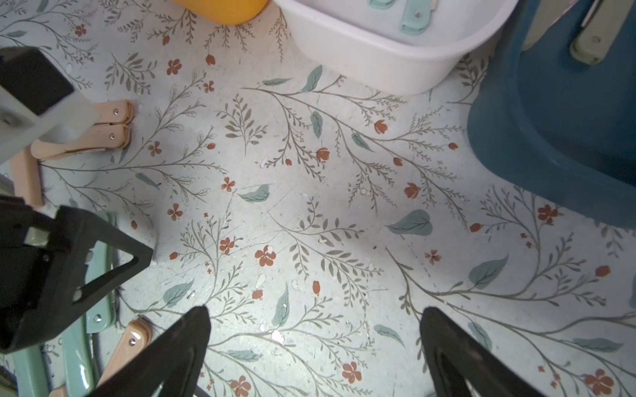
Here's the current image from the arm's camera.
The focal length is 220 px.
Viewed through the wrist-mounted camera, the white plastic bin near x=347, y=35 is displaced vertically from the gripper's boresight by 108 millimeters up.
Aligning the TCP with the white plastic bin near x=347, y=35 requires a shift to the right.
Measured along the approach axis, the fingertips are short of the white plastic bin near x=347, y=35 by 95 millimeters.
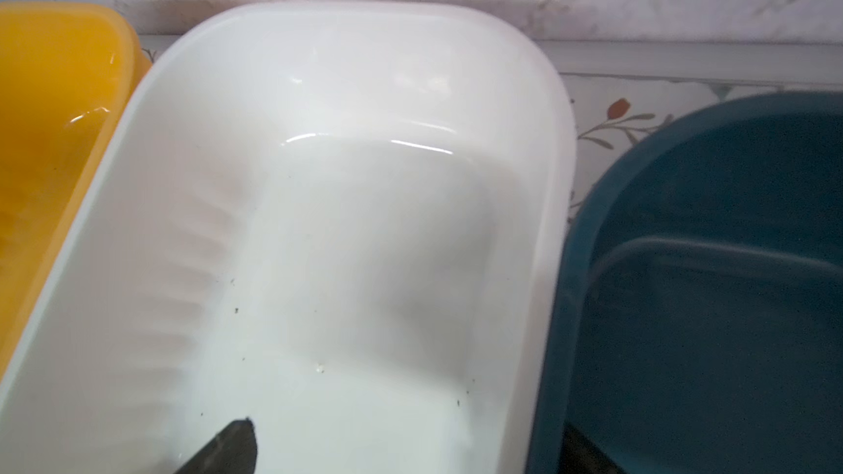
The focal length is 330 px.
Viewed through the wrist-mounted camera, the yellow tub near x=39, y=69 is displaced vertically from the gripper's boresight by 94 millimeters up.
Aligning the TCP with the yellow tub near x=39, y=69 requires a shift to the left.
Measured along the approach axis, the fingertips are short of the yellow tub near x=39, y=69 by 167 millimeters.
